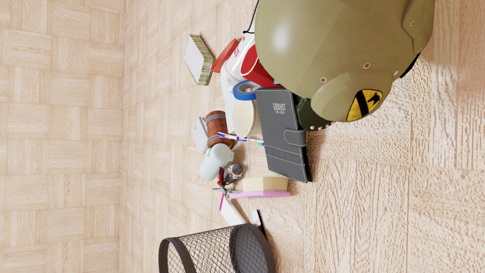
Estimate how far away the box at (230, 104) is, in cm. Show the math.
Edges: (234, 80), (228, 133)
True size parallel to the image plane ≈ 15.6 cm
Apparent size = sqrt((234 - 228)^2 + (133 - 80)^2) = 53 px
Focal length ≈ 350 px
Depth = focal length * true size / apparent size = 350 * 15.6 / 53 = 103.0 cm
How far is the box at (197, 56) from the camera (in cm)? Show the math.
Edges: (188, 37), (210, 79)
True size parallel to the image plane ≈ 17.5 cm
Apparent size = sqrt((210 - 188)^2 + (79 - 37)^2) = 47 px
Depth = focal length * true size / apparent size = 350 * 17.5 / 47 = 130.3 cm
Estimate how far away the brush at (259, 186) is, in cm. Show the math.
Edges: (228, 195), (290, 192)
True size parallel to the image plane ≈ 15.7 cm
Apparent size = sqrt((290 - 228)^2 + (195 - 192)^2) = 62 px
Depth = focal length * true size / apparent size = 350 * 15.7 / 62 = 88.6 cm
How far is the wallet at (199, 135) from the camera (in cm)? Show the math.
Edges: (198, 116), (201, 154)
True size parallel to the image plane ≈ 13.6 cm
Apparent size = sqrt((201 - 198)^2 + (154 - 116)^2) = 38 px
Depth = focal length * true size / apparent size = 350 * 13.6 / 38 = 125.3 cm
